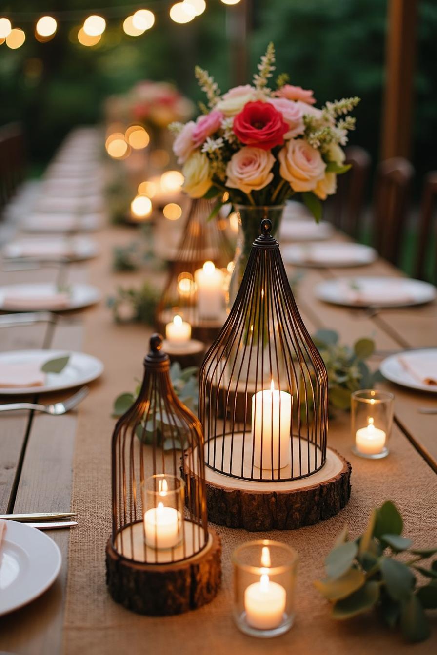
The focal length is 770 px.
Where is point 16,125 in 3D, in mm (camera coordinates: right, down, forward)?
(-2193, -2188, 8398)

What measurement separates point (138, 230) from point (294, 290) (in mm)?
1463

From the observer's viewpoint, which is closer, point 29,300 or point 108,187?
point 29,300

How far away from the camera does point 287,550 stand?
80 centimetres

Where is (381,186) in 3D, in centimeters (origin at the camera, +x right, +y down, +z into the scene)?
(71, -61, 338)

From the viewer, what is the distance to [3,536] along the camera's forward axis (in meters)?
0.97

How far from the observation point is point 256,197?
1454mm

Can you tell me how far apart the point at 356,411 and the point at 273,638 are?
0.54m

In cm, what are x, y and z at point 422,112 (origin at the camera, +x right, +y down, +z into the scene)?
(192, -203, 731)

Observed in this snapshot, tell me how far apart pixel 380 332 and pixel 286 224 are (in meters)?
1.58

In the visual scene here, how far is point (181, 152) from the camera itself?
1.44 m

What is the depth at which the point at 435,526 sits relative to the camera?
1.06 metres

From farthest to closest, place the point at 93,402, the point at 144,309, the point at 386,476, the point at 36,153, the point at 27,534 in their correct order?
1. the point at 36,153
2. the point at 144,309
3. the point at 93,402
4. the point at 386,476
5. the point at 27,534

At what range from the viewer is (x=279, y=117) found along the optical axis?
4.35 ft

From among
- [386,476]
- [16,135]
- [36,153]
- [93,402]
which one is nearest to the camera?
[386,476]

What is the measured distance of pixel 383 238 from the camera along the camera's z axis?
134 inches

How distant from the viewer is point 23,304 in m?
2.19

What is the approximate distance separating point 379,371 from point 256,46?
822 centimetres

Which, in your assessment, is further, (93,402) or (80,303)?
(80,303)

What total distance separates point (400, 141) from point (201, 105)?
3240 mm

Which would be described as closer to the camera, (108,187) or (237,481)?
(237,481)

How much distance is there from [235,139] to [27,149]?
46.3 feet

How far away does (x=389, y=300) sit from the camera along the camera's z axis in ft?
7.32
